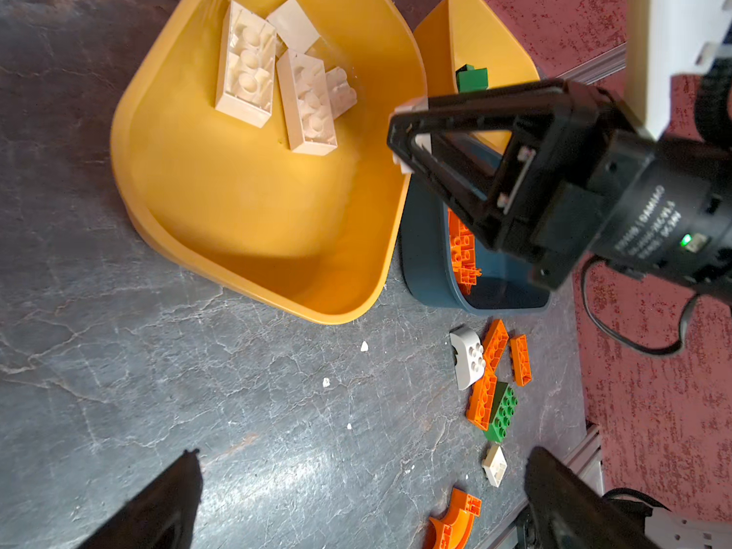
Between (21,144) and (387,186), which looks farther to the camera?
(387,186)

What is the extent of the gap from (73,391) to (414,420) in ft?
0.890

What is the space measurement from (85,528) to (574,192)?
0.876 ft

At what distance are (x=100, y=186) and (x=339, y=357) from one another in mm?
191

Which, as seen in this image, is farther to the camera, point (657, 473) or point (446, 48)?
point (657, 473)

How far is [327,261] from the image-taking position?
26.4 centimetres

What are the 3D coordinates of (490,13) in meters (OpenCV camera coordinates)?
(0.143, -0.282, 0.385)

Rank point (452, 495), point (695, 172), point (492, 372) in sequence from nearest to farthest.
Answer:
point (695, 172), point (452, 495), point (492, 372)

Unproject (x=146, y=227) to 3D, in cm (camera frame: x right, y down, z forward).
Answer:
(-9.0, -1.8, 13.4)

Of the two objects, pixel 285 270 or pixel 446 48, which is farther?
pixel 446 48

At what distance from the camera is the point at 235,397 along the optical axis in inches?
8.48

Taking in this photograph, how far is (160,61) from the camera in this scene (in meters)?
0.143

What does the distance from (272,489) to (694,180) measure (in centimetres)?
27.9

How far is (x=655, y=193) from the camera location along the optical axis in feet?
0.440

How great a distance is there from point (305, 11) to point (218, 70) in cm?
10.9

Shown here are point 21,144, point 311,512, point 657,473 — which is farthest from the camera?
point 657,473

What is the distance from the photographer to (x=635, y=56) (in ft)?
0.417

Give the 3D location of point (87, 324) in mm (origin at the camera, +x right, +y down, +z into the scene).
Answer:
(-145, 24, 169)

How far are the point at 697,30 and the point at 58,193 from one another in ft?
0.925

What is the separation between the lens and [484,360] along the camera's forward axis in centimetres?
39.7

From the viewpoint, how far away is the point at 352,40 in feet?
0.939

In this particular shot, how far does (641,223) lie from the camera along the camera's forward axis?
138mm

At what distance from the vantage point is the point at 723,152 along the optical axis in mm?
138
